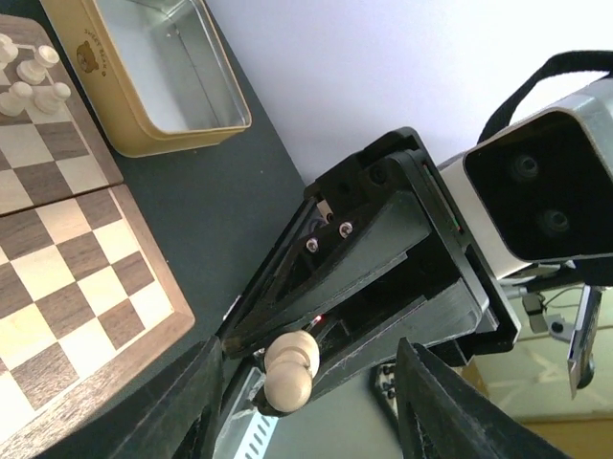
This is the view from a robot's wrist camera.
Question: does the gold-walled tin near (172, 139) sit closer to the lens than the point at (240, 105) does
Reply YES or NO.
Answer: YES

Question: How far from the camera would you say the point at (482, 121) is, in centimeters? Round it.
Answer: 61

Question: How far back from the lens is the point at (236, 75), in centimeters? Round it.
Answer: 62

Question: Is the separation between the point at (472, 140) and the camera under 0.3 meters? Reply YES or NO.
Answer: NO

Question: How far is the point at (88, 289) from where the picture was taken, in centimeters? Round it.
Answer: 28

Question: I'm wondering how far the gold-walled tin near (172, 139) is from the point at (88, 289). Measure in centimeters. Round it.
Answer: 17

